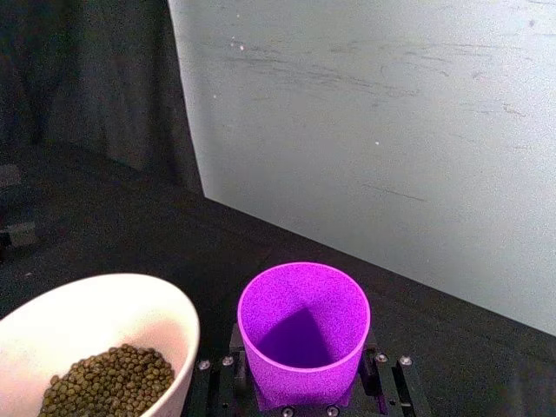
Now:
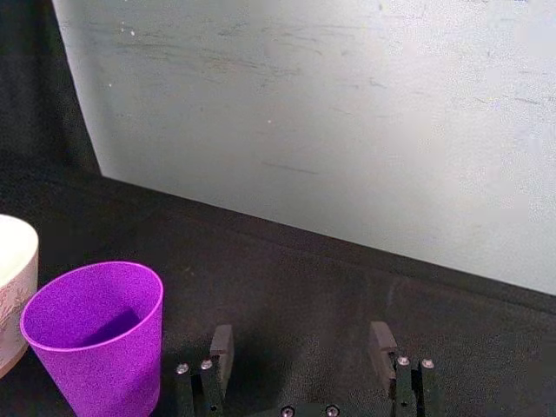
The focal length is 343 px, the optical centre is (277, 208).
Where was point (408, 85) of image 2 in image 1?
out of view
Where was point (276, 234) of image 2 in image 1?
[402, 290]
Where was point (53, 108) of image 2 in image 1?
[164, 119]
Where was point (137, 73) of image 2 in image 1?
[242, 86]
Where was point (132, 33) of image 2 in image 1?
[241, 47]
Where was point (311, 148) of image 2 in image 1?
[422, 174]
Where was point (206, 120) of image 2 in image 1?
[308, 136]
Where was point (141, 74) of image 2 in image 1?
[246, 87]
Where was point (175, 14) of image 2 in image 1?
[286, 29]
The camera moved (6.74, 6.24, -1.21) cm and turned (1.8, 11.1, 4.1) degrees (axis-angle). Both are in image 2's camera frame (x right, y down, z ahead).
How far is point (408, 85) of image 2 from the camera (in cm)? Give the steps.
Same point in image 1: out of view, so can't triangulate
Depth by eye ≈ 56.4 cm
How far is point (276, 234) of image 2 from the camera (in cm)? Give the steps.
Same point in image 1: (402, 290)
Lens distortion: small
With the camera's turn undone = (402, 290) rotated by (-1.8, -11.1, -4.1) degrees = (337, 291)
Parallax in x = 337 - 276 = 61 px
Pixels from centre = 337 - 277 = 60 px
Depth = (focal length * move right - pixels from centre * move ahead) / parallax = (343 * 6.74 - 60 * (-1.21)) / 61 = (2311.82 - (-72.6)) / 61 = 2384.42 / 61 = 39.1 cm
